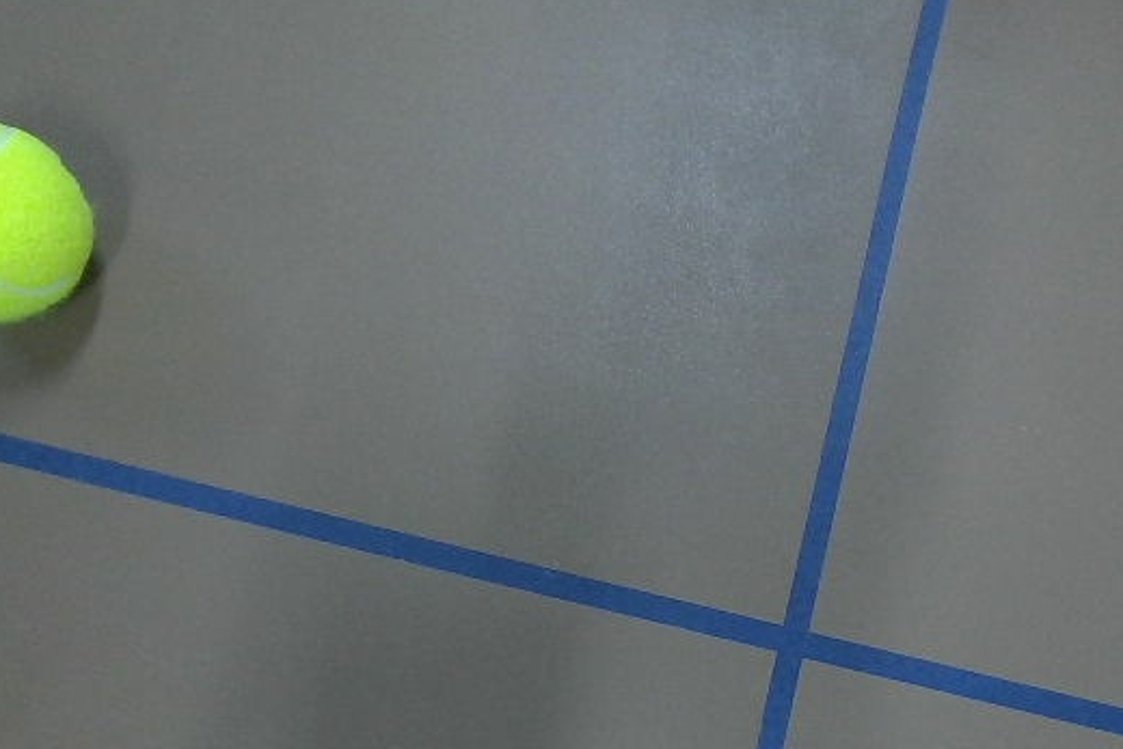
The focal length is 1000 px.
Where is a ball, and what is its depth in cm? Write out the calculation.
Location: (39, 210)
Endpoints: (41, 143), (41, 311)
Span in pixels = 311 - 143 = 168 px
Physical span ~ 5.6 cm
Depth = focal length * physical span / span in pixels = 1000 * 5.6 / 168 = 33.3 cm
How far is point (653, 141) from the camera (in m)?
0.405
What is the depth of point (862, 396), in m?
0.395
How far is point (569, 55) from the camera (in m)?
0.408
